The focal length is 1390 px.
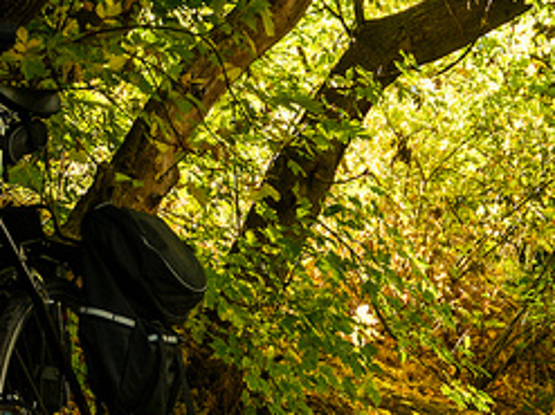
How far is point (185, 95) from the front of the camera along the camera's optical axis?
179 inches

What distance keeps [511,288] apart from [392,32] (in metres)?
2.21

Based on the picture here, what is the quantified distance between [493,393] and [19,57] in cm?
561

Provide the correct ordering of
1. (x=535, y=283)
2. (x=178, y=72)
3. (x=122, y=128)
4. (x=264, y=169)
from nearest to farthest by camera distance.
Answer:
(x=178, y=72)
(x=122, y=128)
(x=264, y=169)
(x=535, y=283)

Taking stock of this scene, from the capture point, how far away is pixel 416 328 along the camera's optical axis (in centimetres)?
636

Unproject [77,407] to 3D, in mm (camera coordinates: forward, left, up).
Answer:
(3852, 561, -561)

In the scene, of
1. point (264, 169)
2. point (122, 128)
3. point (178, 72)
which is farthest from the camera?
point (264, 169)

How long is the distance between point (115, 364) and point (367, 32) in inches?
170

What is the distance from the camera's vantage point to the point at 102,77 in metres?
4.45

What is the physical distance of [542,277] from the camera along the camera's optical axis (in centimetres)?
897

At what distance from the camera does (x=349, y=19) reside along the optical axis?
905 cm

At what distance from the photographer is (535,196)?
925 cm

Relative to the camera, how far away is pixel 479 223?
949 cm

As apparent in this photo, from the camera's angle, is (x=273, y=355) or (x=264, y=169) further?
(x=264, y=169)

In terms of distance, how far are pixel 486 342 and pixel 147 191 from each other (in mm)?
4163

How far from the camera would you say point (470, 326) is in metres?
9.37

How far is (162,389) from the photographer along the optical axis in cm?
363

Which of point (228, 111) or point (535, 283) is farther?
point (535, 283)

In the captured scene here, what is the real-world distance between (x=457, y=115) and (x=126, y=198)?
4.44 meters

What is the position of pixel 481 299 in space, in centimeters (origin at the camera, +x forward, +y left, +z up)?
(949, -139, -63)

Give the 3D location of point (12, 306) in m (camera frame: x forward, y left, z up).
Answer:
(3.49, 0.67, -0.25)

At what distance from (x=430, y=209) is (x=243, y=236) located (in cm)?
401

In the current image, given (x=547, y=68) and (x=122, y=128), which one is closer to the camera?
(x=122, y=128)
